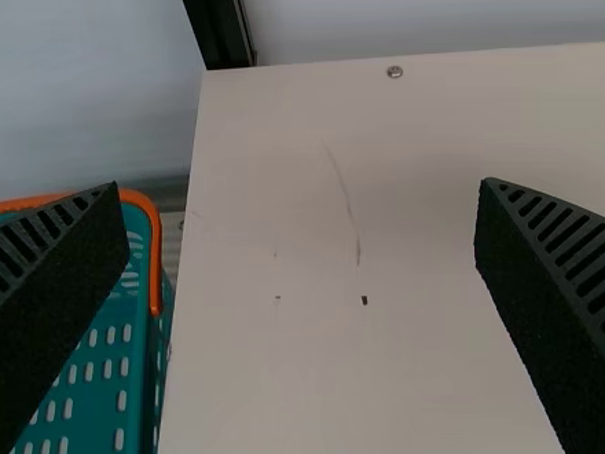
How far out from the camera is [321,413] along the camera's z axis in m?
0.33

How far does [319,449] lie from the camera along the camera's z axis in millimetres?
320

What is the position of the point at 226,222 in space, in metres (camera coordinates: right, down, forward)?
(-0.055, -0.004, 0.399)

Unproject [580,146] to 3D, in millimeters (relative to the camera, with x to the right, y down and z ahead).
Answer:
(215, -62, 397)

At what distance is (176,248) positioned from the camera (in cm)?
58.9

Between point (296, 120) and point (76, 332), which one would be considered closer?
point (76, 332)

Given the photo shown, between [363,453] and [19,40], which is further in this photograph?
[19,40]

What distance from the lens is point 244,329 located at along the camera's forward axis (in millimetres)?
359

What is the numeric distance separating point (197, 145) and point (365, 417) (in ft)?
0.80

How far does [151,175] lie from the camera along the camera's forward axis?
0.69m

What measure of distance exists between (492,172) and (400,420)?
0.627 feet

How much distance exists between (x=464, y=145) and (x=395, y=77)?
8.9 centimetres

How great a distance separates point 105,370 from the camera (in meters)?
0.59

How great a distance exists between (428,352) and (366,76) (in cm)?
24.0

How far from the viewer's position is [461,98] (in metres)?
0.43

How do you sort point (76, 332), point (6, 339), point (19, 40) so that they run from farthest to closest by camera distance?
point (19, 40) > point (76, 332) > point (6, 339)

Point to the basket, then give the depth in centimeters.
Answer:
[102,416], 56.9 centimeters

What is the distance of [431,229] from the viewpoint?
379 mm
